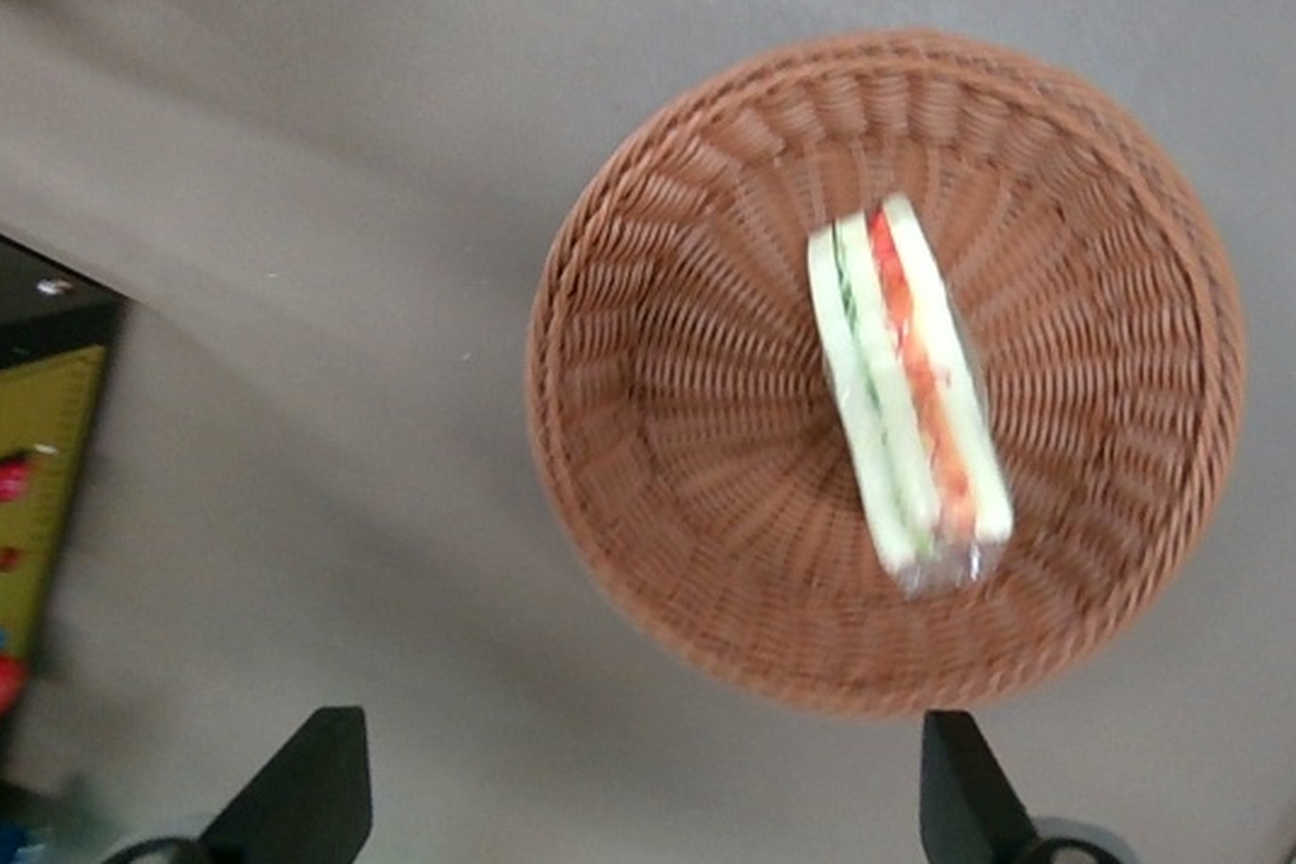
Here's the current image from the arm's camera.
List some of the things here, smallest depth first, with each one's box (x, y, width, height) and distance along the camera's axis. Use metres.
- wrapped sandwich: [808, 194, 206, 401], 0.351 m
- brown wicker basket: [529, 32, 714, 684], 0.451 m

